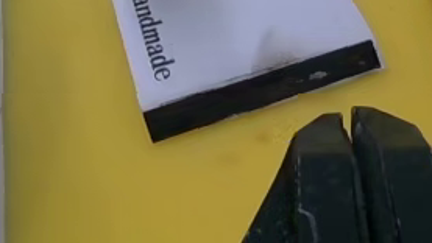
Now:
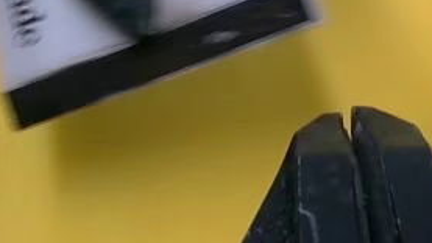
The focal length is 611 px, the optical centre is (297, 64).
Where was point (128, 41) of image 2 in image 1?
moved
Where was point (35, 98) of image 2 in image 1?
moved
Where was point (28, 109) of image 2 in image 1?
moved
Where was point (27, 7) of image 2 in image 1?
moved
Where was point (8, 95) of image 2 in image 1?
moved
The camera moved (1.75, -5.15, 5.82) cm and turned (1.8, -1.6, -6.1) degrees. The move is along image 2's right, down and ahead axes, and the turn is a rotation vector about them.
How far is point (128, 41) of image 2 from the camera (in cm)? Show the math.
In image 1: it moved, so can't triangulate
Depth by eye ≈ 15.5 cm
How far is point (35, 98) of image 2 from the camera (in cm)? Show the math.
In image 1: it moved, so can't triangulate
Depth by eye ≈ 15.8 cm
